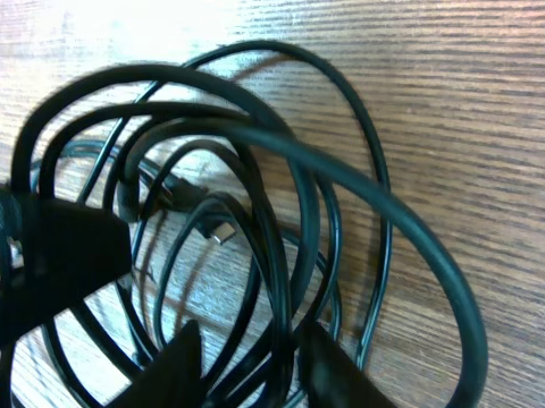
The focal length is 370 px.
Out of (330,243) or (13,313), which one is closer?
(13,313)

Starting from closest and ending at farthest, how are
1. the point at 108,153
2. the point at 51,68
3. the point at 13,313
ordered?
the point at 13,313
the point at 108,153
the point at 51,68

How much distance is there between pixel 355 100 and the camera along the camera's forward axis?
4.59 inches

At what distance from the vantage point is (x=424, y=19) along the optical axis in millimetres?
107

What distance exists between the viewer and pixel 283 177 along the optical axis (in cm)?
13.0

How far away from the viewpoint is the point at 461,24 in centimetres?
10.3

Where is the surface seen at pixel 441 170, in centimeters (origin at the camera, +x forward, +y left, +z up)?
(10.7, -4.8, 1.0)

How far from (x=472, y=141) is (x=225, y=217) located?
81 millimetres

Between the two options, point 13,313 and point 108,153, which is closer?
point 13,313

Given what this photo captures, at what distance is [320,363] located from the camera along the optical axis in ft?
0.236

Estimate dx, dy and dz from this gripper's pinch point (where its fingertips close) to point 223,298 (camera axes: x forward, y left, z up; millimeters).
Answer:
(50, 15, -3)

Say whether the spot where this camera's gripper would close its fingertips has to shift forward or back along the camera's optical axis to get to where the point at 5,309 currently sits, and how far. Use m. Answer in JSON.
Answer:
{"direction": "back", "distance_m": 0.017}

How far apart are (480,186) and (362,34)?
0.057 metres

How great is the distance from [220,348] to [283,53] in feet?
0.376

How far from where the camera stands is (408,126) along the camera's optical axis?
11.1 centimetres

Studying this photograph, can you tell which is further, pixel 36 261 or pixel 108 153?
pixel 108 153

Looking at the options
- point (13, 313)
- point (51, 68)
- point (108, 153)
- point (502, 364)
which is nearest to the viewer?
point (13, 313)

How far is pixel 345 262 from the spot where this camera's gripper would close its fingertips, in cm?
4.2

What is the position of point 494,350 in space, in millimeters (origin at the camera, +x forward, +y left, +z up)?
(103, -61, -40)

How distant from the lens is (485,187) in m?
0.103

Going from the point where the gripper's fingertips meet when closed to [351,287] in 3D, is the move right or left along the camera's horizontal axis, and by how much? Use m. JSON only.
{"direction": "right", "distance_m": 0.030}

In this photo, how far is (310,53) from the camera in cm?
12.2

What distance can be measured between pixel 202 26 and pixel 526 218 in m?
0.127

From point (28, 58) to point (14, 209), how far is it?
0.168m

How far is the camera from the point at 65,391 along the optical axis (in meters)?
0.197

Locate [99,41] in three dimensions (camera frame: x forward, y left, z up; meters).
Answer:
(0.172, 0.083, 0.078)
